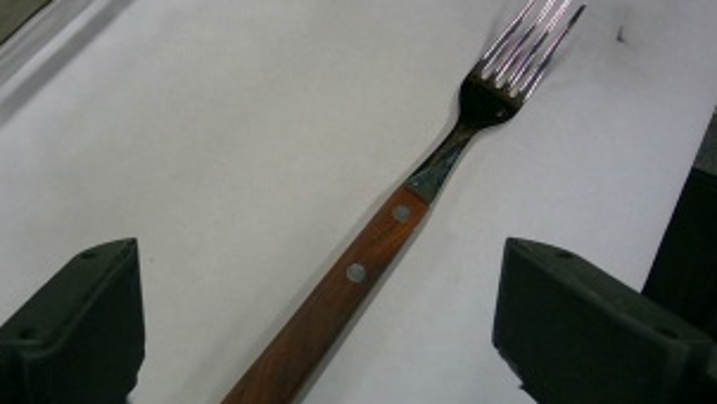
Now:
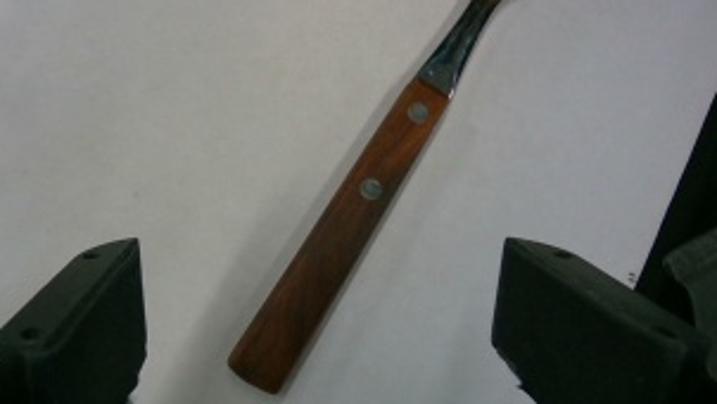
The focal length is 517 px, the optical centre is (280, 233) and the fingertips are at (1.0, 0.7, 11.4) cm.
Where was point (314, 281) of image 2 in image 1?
[300, 348]
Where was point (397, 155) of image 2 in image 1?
[381, 247]
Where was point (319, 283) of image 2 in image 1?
[303, 351]
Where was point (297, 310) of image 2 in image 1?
[282, 372]
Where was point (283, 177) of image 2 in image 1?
[281, 257]
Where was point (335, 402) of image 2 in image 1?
out of view
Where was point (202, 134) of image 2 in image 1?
[216, 215]
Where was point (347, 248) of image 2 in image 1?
[331, 322]
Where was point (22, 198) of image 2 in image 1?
[54, 252]
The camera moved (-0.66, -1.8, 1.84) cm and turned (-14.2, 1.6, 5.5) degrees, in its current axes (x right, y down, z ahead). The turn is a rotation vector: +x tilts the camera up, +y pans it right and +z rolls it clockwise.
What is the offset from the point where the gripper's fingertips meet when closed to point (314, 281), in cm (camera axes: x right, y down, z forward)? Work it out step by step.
Match in image 1: (300, 348)
Lens distortion: small
With the camera's turn undone = (300, 348) rotated by (14.2, -1.6, -5.5) degrees = (290, 216)
Shift in y = 216 − 281 = -65 px
Pixels from centre = 216 − 233 = -17 px
Depth = (focal length × move down − pixels from centre × move ahead) / shift = (517 × (-1.8) − (-17) × 1.84) / (-65) = (-930.6 − (-31.28)) / (-65) = -899.32 / (-65) = 13.8 cm
Right of the camera = (x − centre x) × depth / focal length = (314 − 280) × 13.8 / 517 = 0.9 cm
Down from the camera = (y − centre y) × depth / focal length = (281 − 233) × 13.8 / 517 = 1.3 cm
Offset = (right, down, depth) − fingertips = (0.9, 1.3, 13.8) − (1.0, 0.7, 11.4) = (-0.1, 0.6, 2.4) cm
Between the fingers? no
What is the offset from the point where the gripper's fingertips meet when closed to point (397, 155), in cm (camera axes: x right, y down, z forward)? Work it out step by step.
Match in image 1: (381, 247)
Lens distortion: small
With the camera's turn undone = (381, 247) rotated by (14.2, -1.6, -5.5) degrees = (363, 108)
Shift in y = 108 − 155 = -47 px
Pixels from centre = 108 − 233 = -125 px
Depth = (focal length × move down − pixels from centre × move ahead) / shift = (517 × (-1.8) − (-125) × 1.84) / (-47) = (-930.6 − (-230)) / (-47) = -700.6 / (-47) = 14.9 cm
Right of the camera = (x − centre x) × depth / focal length = (397 − 280) × 14.9 / 517 = 3.4 cm
Down from the camera = (y − centre y) × depth / focal length = (155 − 233) × 14.9 / 517 = -2.2 cm
Offset = (right, down, depth) − fingertips = (3.4, -2.2, 14.9) − (1.0, 0.7, 11.4) = (2.4, -2.9, 3.5) cm
Between the fingers? no
